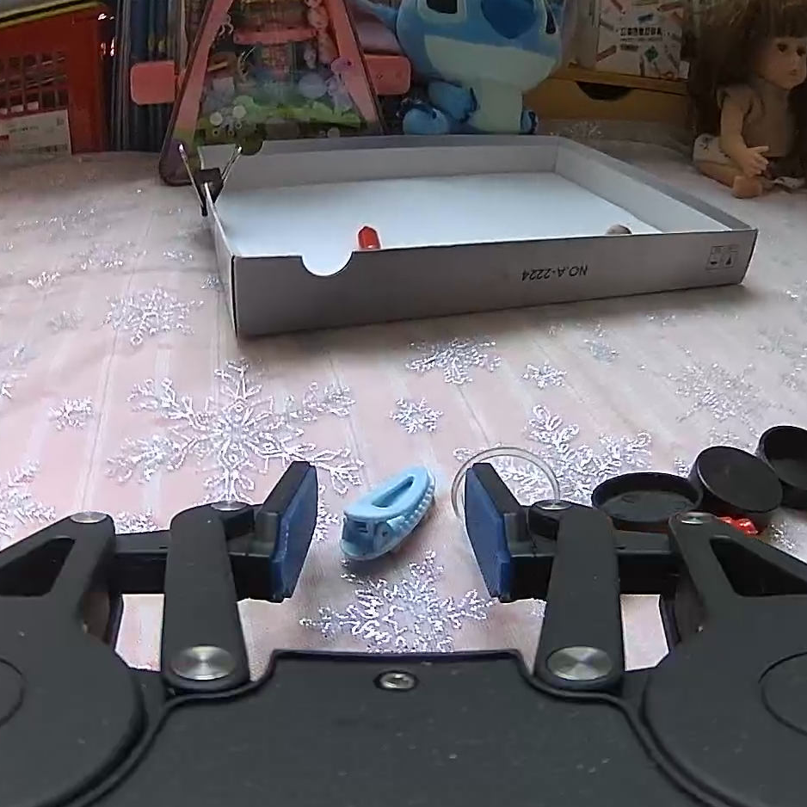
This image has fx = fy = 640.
If the light blue hair clip were perfectly sharp in this shot, would any blur on the pink triangular toy house come from it being behind the focus or in front of the focus?
Behind the focus.

Making a collage where they overlap and the real depth order is kept, which of the pink triangular toy house or the light blue hair clip goes in front?
The light blue hair clip.

Which side should I shove the pink triangular toy house from, left or right, so it slides out of the frame across the more distant side edge?
Left.

